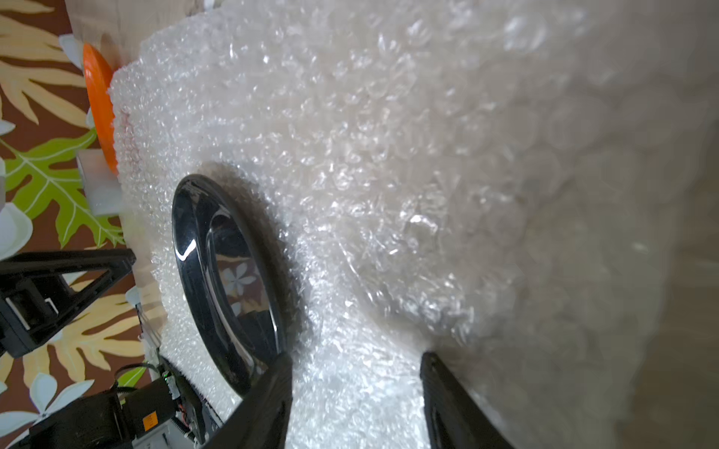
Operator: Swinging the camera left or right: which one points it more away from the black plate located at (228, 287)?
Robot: right
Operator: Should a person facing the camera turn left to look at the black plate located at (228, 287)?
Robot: no
